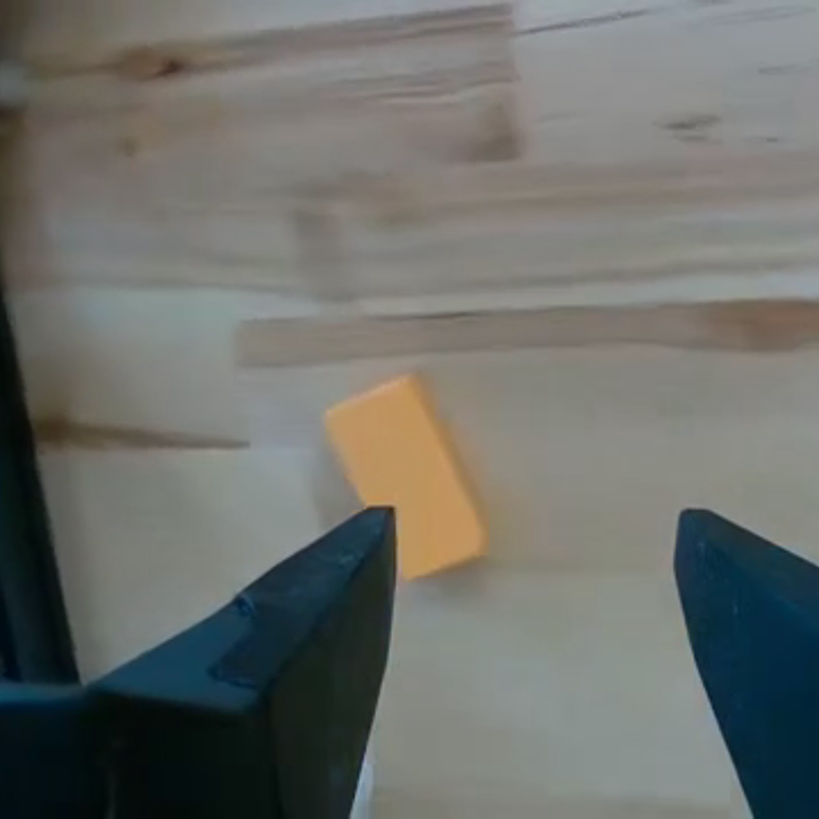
> Please say if the orange block is on the left or right of the tool.
left
> camera to the orange block distance pls
24.0 cm
